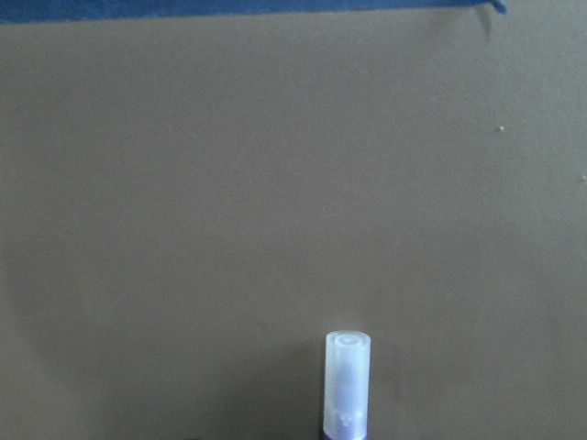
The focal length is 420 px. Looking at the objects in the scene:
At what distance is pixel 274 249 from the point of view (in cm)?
15.2

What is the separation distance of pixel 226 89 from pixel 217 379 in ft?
0.344

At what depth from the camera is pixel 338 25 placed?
144mm

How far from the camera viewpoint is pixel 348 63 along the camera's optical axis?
0.476 feet

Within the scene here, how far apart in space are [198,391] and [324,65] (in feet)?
0.415

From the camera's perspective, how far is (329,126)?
148 millimetres

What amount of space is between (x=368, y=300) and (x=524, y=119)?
0.277 feet

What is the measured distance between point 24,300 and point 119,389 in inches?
1.86

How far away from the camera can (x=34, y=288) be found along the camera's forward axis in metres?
0.152

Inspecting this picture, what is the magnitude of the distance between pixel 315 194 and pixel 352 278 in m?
0.033

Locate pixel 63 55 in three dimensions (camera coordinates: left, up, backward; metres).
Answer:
(0.078, 0.055, -0.143)

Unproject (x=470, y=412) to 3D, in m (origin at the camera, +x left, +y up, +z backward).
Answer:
(-0.067, -0.074, -0.162)

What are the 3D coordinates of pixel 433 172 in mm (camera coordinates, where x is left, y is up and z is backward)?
(-49, 16, -150)

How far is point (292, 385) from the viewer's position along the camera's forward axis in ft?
0.521

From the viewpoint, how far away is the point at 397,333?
157 millimetres

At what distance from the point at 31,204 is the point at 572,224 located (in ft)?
0.636

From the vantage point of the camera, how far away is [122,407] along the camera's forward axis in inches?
6.23

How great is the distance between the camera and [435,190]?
151mm
